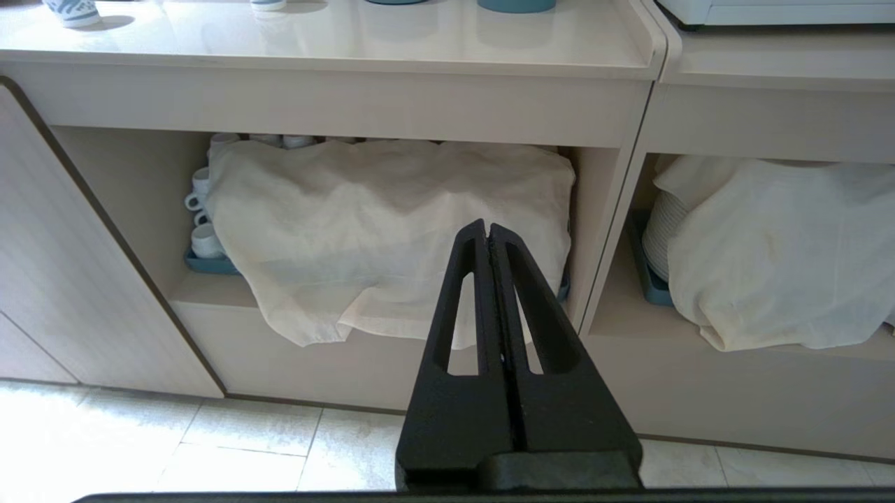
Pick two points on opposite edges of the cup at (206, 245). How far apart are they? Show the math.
True size: about 7.3 cm
Endpoints: (197, 226), (212, 258)
Size in pixels = sqrt((212 - 197)^2 + (258 - 226)^2) = 35 px
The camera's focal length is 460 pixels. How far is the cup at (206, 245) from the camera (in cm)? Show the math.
Depth = focal length * true size / size in pixels = 460 * 7.3 / 35 = 95.9 cm
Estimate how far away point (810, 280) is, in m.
0.778
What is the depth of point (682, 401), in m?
0.965
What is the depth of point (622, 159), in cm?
59.8
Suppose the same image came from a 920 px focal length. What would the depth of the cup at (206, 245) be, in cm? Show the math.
Depth = focal length * true size / size in pixels = 920 * 7.3 / 35 = 191.9 cm
